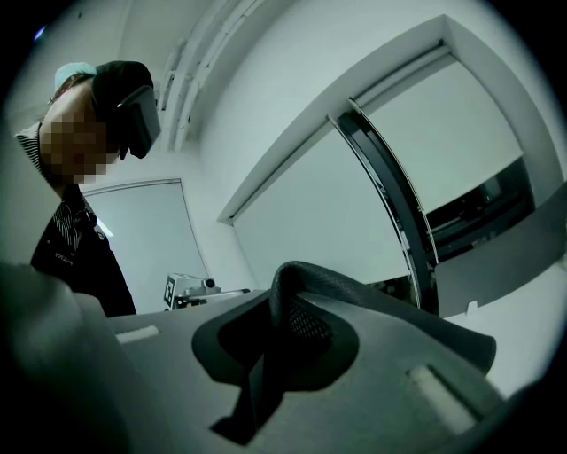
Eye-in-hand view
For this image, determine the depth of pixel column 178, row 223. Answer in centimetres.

107.9cm

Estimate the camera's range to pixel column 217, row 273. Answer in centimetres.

112.0cm

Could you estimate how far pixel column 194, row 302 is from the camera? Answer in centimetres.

19.1cm

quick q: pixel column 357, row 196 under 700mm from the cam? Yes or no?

yes

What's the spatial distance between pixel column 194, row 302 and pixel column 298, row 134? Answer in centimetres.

78.8cm

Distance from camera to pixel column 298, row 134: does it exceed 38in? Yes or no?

no

